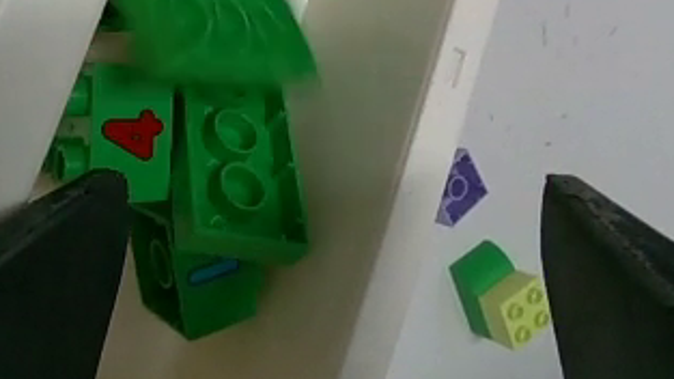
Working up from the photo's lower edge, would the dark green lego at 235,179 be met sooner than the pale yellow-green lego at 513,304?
no
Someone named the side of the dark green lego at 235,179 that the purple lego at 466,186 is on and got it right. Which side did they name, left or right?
right
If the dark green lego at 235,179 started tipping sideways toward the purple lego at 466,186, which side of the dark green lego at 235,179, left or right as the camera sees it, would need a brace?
right
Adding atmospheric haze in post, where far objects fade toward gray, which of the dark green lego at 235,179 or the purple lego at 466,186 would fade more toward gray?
the purple lego
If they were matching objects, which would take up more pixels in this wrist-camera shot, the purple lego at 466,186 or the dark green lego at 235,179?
the dark green lego
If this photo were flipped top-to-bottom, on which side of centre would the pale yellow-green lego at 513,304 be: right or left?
right
